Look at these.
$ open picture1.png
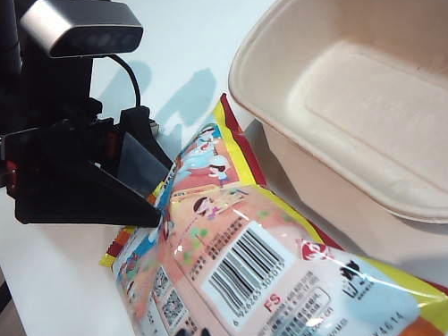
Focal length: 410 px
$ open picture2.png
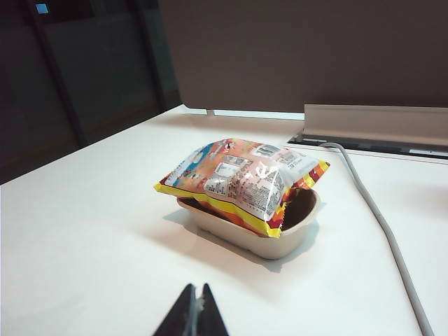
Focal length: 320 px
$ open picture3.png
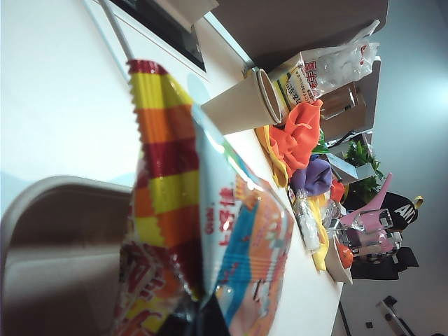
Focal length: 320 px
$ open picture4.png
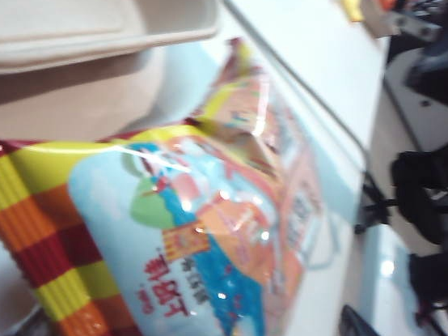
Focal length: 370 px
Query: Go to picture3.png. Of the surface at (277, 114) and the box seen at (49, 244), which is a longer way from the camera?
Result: I think the surface at (277, 114).
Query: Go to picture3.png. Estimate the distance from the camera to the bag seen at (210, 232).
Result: Its depth is about 9.9 cm.
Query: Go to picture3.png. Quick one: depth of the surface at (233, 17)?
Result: Somewhere near 61.0 cm.
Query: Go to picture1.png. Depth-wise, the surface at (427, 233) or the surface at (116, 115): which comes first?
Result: The surface at (427, 233), I think.
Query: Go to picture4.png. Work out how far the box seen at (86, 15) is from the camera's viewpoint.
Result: Looks like 19.9 cm.
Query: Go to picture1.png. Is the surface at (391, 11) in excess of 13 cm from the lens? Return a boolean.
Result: True
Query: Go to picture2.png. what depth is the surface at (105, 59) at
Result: About 302.0 cm.
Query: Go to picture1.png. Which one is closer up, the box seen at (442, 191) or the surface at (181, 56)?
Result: The closer one is the box seen at (442, 191).
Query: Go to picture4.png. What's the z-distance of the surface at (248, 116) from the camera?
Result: It's roughly 14.9 cm from the lens.
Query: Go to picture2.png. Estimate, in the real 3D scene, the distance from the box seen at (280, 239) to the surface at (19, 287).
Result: 32.5 cm or so.
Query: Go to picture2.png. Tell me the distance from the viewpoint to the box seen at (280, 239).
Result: Approximately 33.1 cm.
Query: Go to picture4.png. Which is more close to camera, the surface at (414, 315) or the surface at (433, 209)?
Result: Looks like the surface at (414, 315).
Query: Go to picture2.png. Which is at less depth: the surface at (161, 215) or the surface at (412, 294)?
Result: That would be the surface at (412, 294).
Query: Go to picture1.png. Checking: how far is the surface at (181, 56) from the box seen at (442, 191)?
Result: About 27.6 cm.
